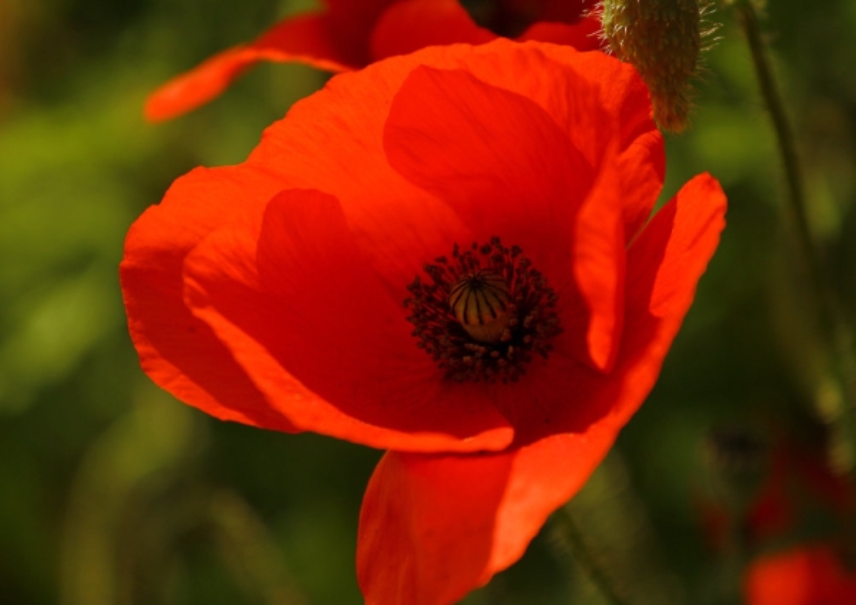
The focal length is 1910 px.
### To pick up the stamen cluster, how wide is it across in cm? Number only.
1.8

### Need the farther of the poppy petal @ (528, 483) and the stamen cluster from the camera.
stamen cluster

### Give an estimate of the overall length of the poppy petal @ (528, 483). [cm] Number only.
5.1

